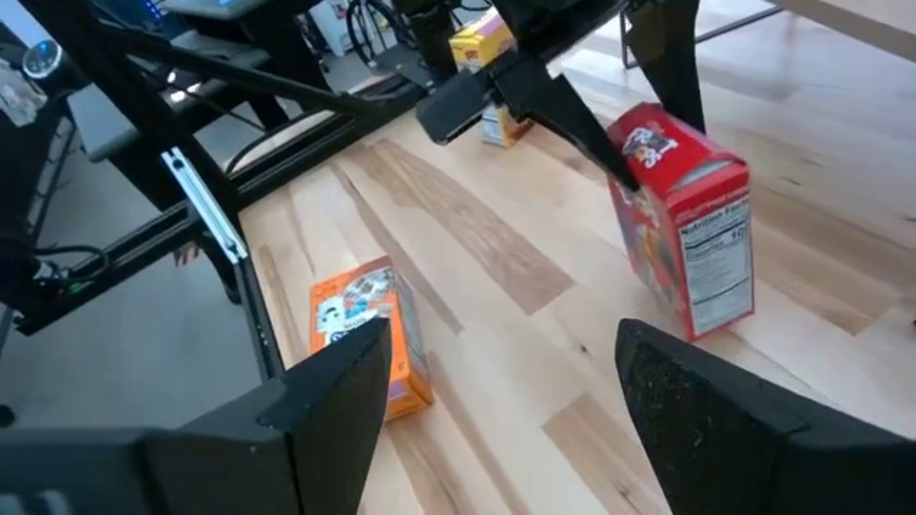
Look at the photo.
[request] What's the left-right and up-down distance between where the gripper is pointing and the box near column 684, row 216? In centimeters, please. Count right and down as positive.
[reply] (+9.0, +0.0)
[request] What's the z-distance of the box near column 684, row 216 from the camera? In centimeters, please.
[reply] 21.0
